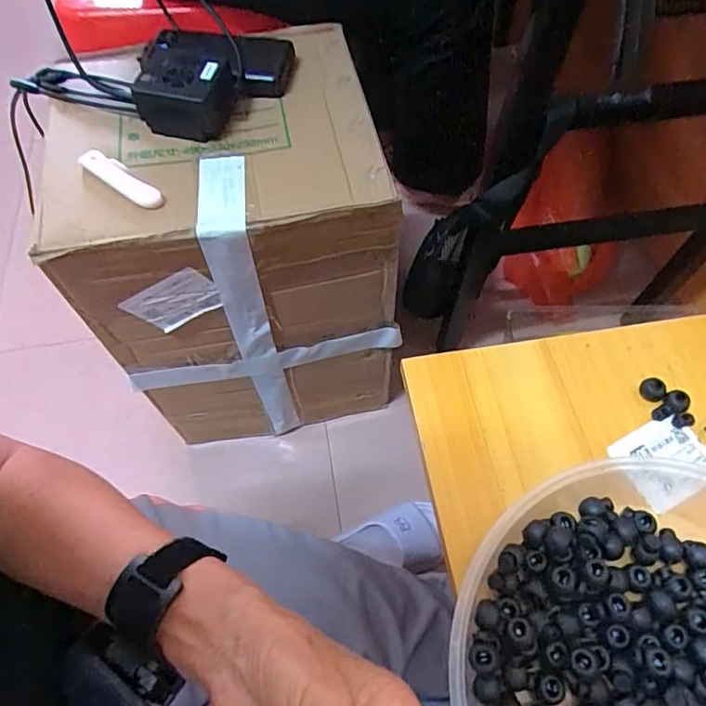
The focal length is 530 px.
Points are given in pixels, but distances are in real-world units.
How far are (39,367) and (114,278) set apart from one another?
59.1 centimetres

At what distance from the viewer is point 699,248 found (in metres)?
0.79

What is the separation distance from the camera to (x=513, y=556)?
0.972 ft

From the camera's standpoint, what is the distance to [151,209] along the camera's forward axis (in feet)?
1.55

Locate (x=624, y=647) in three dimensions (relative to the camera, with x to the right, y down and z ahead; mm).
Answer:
(145, 157, 282)

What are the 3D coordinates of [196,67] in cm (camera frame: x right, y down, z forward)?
(-14.5, -26.4, 49.1)

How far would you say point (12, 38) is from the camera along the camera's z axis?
0.99 m

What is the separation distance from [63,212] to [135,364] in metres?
0.21

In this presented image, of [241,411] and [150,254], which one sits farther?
[241,411]

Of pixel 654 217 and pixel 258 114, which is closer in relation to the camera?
pixel 258 114

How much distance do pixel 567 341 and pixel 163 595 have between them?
0.30 meters

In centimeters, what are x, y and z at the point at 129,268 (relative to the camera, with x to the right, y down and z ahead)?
(-20.6, -7.8, 48.9)

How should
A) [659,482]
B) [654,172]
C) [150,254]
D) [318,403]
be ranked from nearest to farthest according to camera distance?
1. [659,482]
2. [150,254]
3. [654,172]
4. [318,403]

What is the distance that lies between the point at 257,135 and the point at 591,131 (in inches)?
13.37

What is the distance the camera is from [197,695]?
15.73 inches

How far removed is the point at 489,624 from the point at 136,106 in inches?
20.56

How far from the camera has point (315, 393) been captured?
80.9 cm

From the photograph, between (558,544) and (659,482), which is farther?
(659,482)

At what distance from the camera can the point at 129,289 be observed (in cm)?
51.4

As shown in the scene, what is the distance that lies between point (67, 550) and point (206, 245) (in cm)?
28.0

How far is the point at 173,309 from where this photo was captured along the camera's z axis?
556mm

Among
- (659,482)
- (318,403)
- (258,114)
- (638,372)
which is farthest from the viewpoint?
(318,403)

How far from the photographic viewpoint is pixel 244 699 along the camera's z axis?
239mm
